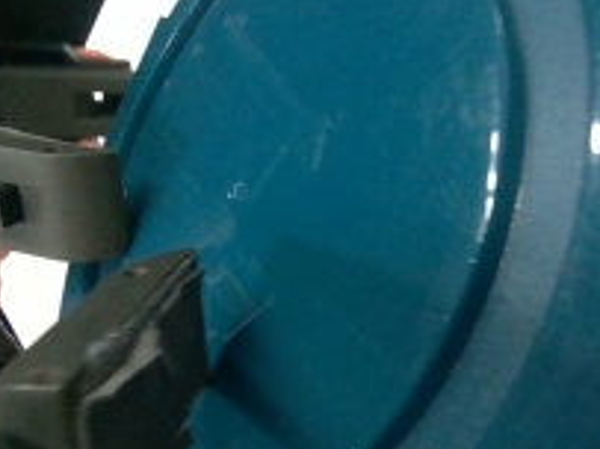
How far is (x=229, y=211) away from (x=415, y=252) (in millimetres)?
43

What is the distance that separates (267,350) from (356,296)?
0.017 meters

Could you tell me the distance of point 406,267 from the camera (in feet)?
0.238

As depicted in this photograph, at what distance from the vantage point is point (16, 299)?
1.341 ft

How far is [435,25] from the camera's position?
0.262 feet

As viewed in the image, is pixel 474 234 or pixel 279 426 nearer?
pixel 474 234

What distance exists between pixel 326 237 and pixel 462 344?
0.026m

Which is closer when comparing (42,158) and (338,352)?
(338,352)

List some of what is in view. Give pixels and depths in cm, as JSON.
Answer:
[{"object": "lid", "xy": [370, 193], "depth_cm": 8.1}]

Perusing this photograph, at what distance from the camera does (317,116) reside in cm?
9.4

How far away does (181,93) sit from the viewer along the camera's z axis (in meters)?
0.138

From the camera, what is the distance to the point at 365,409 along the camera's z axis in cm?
7.3

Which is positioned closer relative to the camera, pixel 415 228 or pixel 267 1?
pixel 415 228

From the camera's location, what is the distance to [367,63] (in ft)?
0.291

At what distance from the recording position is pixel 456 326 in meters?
0.065

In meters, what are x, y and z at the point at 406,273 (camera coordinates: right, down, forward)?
(0.012, 0.006, 0.072)

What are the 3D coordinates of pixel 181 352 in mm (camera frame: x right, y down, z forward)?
(-15, 17, 86)

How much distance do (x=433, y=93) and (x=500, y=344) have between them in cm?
3.2
